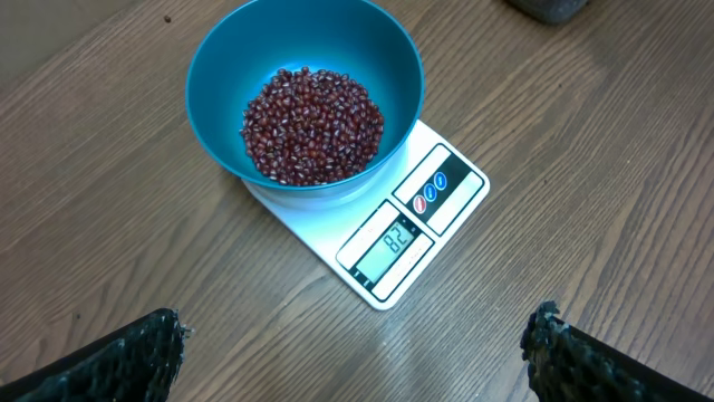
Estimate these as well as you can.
Query: What side-to-side motion aligns the claw with the bowl near (338,35)? Measure in centimeters. A rough figure will do.
Result: left by 2 cm
Query: distance from camera to the white scale near (377,227)? Measure in centimeters. A rough figure will do.
Result: 30 cm
Query: Robot self-check: advance 10 cm in gripper direction; still short of the bowl near (338,35)?
Result: yes
Query: In its own camera frame, must the tool tip rise or drop to point straight at the bowl near (338,35)?
Result: up
